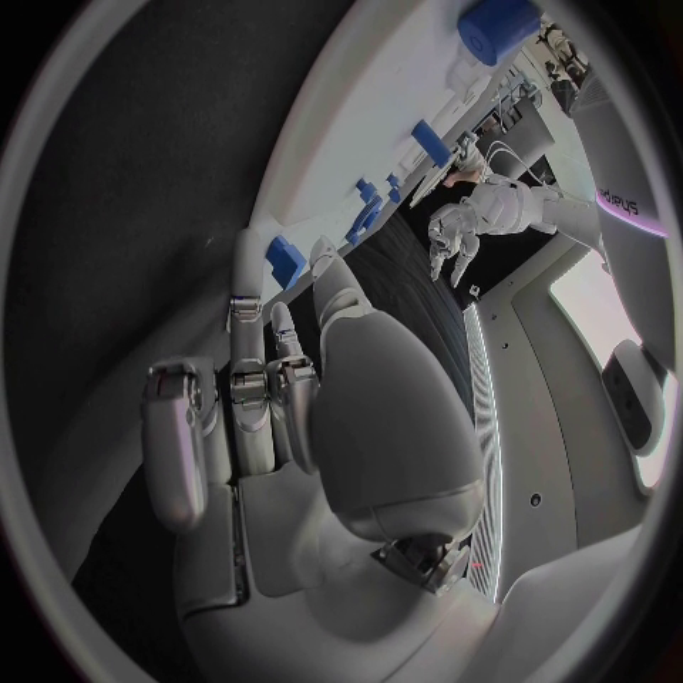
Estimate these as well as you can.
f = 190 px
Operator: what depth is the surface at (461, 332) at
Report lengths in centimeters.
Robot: The depth is 225.7 centimeters.
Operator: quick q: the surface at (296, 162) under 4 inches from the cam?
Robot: Yes.
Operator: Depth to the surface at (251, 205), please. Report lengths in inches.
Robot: Roughly 3.4 inches.
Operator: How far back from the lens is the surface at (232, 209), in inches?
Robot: Looks like 3.0 inches.
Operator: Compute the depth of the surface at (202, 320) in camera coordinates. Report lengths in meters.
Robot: 0.113 meters from the camera.
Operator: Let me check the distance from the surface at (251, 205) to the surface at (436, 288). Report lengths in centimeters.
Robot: About 245.2 centimeters apart.
